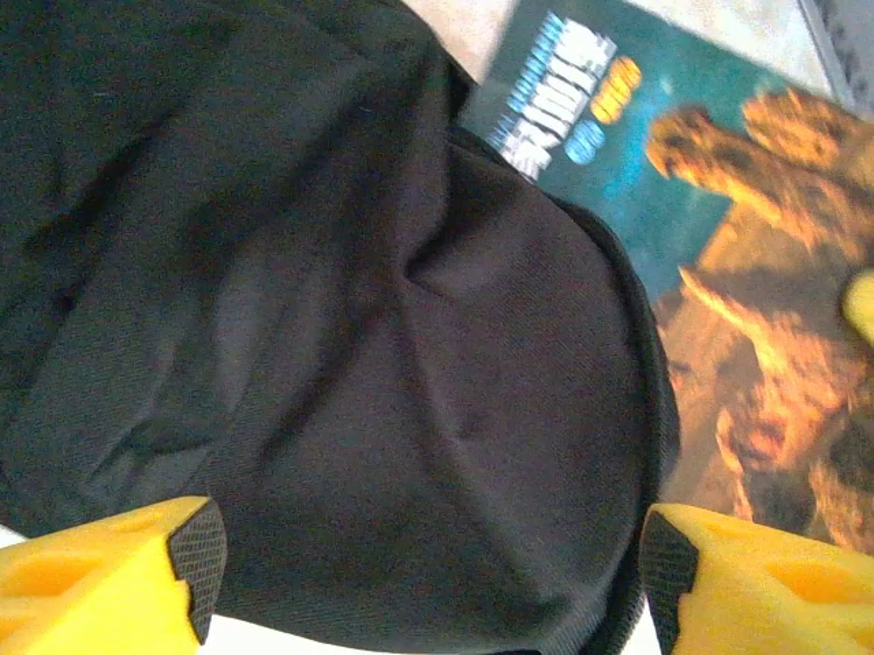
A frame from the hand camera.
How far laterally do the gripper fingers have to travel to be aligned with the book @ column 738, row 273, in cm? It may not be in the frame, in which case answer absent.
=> 10.5 to the right
